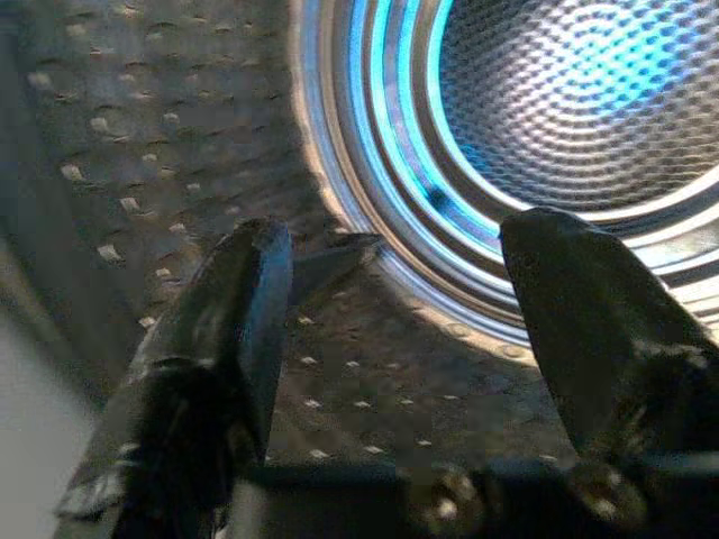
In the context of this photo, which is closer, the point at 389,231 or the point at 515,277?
the point at 515,277

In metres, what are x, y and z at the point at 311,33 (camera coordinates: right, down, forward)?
(-0.050, -0.241, 0.473)

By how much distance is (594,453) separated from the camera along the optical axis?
0.216 ft

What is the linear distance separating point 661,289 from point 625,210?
1.525 ft

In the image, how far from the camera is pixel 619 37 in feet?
1.398

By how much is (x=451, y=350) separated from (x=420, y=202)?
0.178m

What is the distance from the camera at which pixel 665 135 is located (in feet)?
1.440

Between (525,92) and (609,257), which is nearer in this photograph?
(609,257)

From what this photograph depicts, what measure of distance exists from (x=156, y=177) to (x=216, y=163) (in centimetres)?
8.1

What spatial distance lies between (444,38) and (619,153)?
220 millimetres

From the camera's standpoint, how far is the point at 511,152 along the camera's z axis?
1.664 ft

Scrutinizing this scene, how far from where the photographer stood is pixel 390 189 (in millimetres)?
542

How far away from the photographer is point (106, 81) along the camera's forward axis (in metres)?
0.284

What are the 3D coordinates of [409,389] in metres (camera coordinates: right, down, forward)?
(0.046, 0.116, 0.423)

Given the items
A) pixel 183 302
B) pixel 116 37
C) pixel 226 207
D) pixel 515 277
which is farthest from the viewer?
pixel 226 207

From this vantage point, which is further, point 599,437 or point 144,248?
point 144,248

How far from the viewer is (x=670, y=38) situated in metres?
0.411

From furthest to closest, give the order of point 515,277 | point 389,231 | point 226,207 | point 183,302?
point 389,231 > point 226,207 > point 515,277 > point 183,302

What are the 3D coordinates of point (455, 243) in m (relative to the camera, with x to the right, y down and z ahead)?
(0.111, -0.024, 0.528)

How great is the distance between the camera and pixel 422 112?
1.736ft

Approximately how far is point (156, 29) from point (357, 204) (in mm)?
281

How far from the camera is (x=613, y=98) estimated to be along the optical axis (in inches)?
17.71

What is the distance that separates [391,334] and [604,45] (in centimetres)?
35.0
